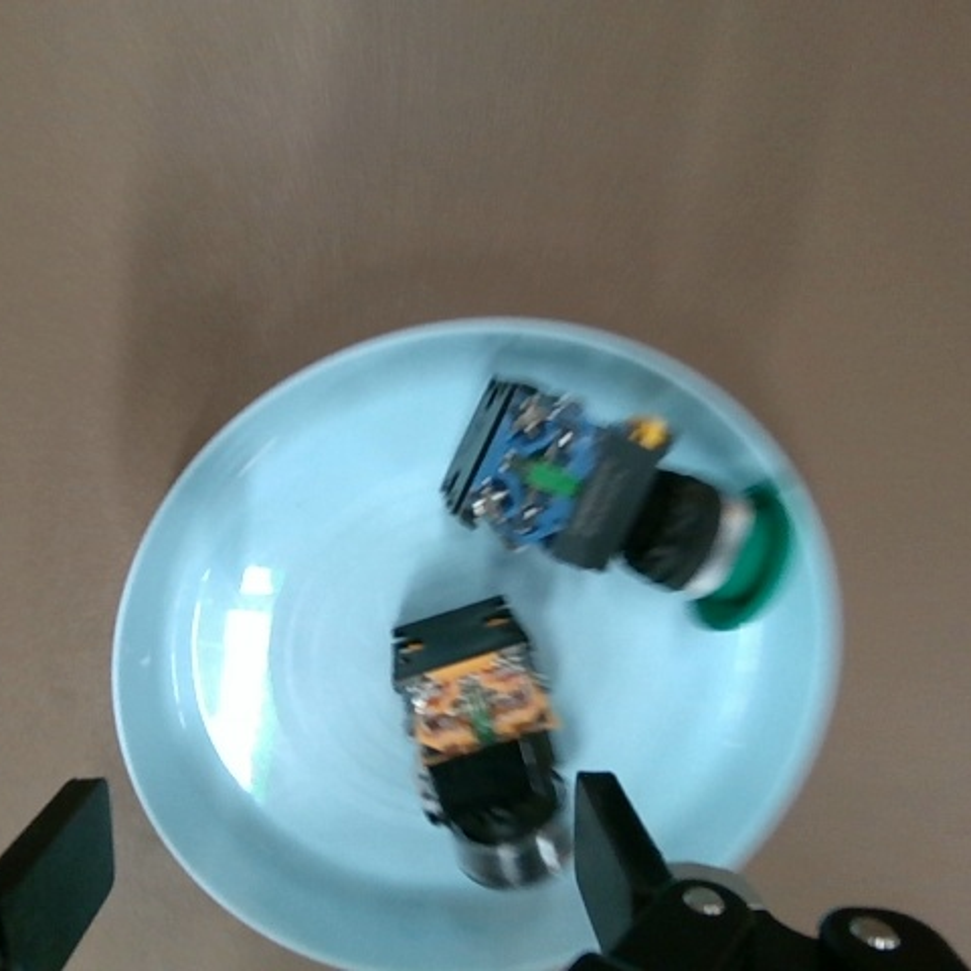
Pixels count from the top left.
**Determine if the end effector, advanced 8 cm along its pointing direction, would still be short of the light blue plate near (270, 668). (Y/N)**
N.

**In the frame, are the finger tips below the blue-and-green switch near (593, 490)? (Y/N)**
Y.

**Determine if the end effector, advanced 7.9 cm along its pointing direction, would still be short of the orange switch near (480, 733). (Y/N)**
N.

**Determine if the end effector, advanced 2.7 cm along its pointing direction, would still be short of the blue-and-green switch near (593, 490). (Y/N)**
N.

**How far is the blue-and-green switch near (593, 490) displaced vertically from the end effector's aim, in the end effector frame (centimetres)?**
Up: 6.2 cm.

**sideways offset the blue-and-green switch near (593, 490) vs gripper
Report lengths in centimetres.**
Right: 5.4 cm.

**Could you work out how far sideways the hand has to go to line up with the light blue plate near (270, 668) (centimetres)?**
Left: 2.4 cm.

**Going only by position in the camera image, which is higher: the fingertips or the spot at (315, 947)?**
The fingertips.

